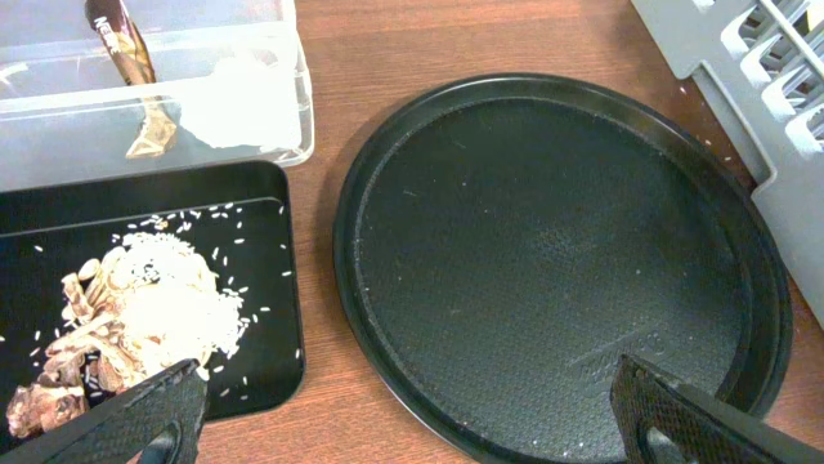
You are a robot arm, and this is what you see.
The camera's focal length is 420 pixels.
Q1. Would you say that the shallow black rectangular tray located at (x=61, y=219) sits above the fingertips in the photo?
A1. yes

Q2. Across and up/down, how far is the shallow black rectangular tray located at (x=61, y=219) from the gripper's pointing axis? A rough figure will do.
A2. 28 cm left; 6 cm down

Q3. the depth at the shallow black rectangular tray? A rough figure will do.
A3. around 33 cm

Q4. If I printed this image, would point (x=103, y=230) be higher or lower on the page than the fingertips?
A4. higher

